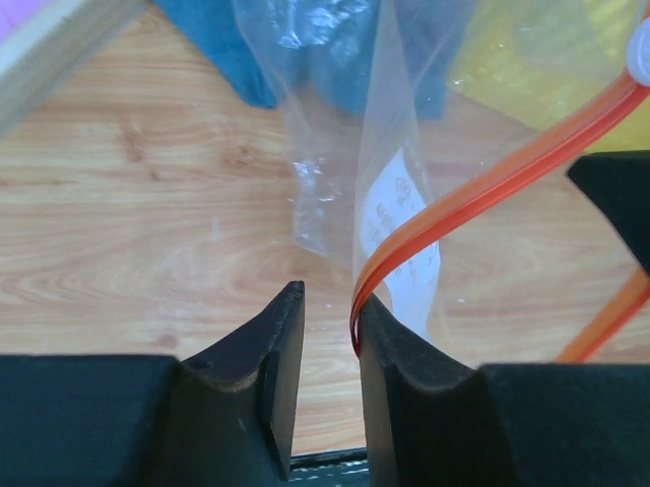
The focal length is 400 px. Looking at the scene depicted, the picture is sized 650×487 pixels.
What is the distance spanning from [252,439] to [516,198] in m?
0.402

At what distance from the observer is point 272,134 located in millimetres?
350

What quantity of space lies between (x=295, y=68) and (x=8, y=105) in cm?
21.6

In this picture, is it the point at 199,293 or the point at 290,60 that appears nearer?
the point at 290,60

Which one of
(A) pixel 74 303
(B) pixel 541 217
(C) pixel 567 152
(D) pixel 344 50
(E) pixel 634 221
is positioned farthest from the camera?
(B) pixel 541 217

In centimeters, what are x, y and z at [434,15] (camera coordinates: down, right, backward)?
(-18.2, 8.1, -30.8)

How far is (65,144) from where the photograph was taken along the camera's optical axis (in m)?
0.318

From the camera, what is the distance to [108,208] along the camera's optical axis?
0.326 m

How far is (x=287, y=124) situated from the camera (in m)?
0.352

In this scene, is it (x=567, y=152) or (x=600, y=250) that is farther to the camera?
(x=600, y=250)

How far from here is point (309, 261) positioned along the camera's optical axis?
0.361m

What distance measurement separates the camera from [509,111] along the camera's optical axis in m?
0.372

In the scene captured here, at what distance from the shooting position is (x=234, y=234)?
34.7cm

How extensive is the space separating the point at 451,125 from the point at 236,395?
382 mm

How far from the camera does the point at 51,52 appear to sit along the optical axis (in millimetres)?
283

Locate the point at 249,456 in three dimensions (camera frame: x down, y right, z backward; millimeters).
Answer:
(36, -14, -67)

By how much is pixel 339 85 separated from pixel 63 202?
0.801ft
